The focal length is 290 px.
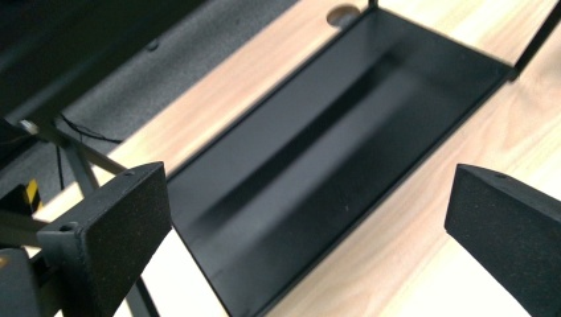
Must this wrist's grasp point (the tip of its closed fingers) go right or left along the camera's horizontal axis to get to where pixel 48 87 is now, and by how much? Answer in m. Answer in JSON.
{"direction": "left", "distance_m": 0.189}

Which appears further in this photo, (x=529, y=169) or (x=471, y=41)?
(x=471, y=41)

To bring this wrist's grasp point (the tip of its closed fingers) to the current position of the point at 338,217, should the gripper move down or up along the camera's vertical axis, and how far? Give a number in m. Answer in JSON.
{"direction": "down", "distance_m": 0.063}

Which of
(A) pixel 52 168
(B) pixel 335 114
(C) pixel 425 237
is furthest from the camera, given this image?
(A) pixel 52 168

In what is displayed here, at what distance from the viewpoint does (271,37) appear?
1.707ft

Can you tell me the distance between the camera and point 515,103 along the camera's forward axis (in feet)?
1.190

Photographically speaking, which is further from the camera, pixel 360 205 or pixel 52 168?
pixel 52 168

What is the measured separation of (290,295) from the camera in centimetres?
31.8

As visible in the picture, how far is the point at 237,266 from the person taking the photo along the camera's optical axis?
1.133ft

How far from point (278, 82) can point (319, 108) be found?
0.090m

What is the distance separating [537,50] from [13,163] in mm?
1931

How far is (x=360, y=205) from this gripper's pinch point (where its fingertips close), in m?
0.253

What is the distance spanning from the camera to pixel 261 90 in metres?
0.469

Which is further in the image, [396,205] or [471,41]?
[471,41]

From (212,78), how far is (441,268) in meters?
0.440

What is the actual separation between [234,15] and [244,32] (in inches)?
6.44

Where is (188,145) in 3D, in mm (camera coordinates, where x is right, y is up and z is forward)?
(-145, 20, 450)

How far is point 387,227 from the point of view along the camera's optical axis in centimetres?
32.9

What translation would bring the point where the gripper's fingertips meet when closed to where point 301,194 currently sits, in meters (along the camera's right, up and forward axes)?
(0.016, -0.039, 0.255)

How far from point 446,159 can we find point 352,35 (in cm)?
25.4

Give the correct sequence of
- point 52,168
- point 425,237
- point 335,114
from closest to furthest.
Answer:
point 425,237, point 335,114, point 52,168

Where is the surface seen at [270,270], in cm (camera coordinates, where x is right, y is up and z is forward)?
(-1.2, -13.0, 33.5)

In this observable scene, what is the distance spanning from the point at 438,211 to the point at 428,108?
141 millimetres

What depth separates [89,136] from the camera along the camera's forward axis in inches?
53.63

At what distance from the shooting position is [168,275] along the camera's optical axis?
0.363m

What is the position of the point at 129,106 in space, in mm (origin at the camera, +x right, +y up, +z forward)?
(-756, 262, 1425)

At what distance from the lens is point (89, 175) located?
30.9 cm
